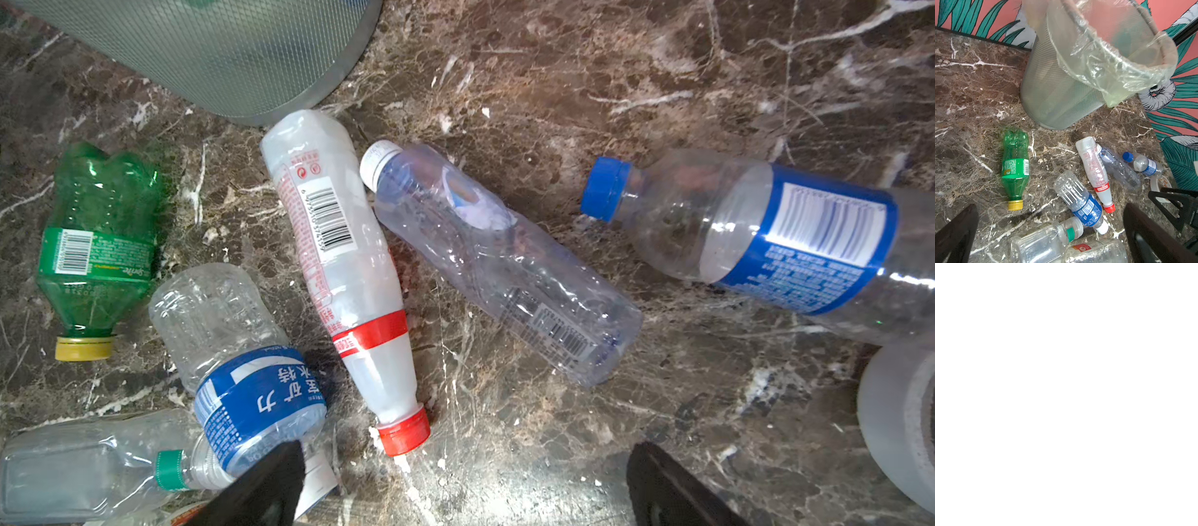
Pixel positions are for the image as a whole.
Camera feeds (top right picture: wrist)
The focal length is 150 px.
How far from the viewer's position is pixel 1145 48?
0.346m

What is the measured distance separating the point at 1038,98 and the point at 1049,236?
27.7 cm

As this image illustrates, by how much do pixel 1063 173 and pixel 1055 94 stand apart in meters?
0.192

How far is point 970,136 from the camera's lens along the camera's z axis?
32.6 cm

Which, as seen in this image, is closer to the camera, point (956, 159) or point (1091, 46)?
point (1091, 46)

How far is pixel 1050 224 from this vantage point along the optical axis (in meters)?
0.314

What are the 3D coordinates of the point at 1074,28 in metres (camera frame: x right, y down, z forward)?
(0.010, -0.127, 0.194)

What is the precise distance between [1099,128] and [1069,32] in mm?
406

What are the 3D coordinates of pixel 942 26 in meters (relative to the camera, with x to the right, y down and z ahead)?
(-0.371, -0.295, 0.393)

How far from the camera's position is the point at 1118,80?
22.8cm

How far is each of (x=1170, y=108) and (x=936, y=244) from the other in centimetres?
91.8

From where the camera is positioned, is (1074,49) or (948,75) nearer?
(1074,49)

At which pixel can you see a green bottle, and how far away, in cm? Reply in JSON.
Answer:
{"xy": [1015, 164], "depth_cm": 30.2}

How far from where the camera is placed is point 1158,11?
0.588 meters

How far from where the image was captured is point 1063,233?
1.053ft

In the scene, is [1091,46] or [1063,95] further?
[1063,95]

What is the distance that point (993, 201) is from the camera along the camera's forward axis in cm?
30.9

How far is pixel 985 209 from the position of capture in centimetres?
29.6
